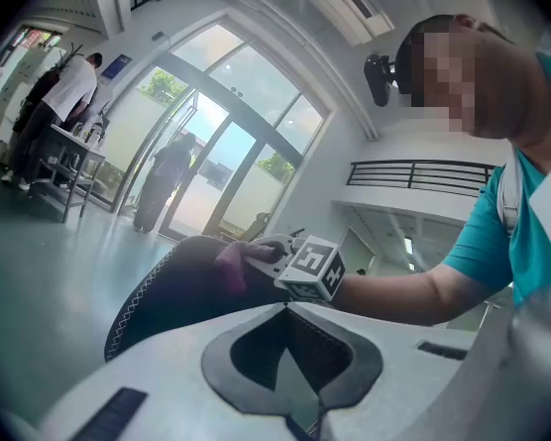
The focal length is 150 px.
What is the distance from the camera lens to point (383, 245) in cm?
488.4

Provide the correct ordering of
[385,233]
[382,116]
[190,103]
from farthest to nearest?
[385,233]
[382,116]
[190,103]

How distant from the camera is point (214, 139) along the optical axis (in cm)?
234.8

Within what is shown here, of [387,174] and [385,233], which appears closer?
[387,174]

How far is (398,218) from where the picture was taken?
2954 millimetres

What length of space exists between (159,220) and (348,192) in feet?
12.610

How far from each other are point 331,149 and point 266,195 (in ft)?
6.466

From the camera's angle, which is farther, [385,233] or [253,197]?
[385,233]

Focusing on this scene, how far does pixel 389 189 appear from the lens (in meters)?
2.460

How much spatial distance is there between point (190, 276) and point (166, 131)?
295.5 centimetres

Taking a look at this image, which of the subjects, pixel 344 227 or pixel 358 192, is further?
pixel 344 227

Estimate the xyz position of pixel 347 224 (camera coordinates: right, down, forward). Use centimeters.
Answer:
(206.8, 9.8, 403.3)

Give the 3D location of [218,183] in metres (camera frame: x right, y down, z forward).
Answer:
(-0.997, -0.648, 2.521)

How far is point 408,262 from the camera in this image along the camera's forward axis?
4441 mm

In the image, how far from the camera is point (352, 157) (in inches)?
142.68

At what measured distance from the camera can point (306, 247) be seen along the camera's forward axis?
23.6 centimetres

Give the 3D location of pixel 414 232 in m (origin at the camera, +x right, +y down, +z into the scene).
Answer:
(3.473, 0.248, 2.878)

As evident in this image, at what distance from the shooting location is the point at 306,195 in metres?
3.178

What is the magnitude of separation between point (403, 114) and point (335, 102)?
1752 millimetres

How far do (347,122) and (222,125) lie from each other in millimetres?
3171

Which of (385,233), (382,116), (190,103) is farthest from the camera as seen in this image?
(385,233)

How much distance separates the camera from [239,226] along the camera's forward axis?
9.282 ft

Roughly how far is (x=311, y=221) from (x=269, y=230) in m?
1.041
